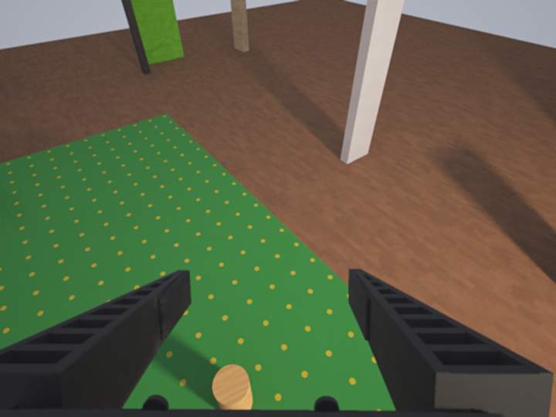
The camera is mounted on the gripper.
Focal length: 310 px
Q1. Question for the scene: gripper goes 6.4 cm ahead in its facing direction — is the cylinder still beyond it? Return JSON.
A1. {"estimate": true}

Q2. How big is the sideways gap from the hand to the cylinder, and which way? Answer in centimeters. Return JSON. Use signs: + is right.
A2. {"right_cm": -4.2}

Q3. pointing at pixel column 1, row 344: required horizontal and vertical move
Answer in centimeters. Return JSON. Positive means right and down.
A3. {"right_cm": -34.0, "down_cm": 15.7}

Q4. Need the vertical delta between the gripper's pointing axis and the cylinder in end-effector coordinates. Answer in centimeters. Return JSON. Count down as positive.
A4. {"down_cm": 14.9}

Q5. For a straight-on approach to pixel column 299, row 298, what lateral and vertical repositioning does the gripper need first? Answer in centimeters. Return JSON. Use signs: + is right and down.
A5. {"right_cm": 2.6, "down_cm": 12.0}

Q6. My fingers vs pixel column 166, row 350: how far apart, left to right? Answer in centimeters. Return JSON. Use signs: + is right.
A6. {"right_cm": -13.6}

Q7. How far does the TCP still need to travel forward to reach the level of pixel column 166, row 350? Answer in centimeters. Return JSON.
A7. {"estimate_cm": 19.5}

